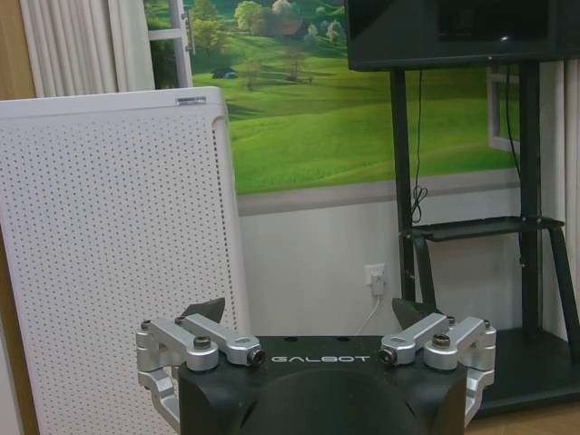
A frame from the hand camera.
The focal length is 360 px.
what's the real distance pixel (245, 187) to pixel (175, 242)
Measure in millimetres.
About 562 millimetres apart.
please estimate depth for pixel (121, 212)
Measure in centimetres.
Its depth is about 86.4 centimetres.
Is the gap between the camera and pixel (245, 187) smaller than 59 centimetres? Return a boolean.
False
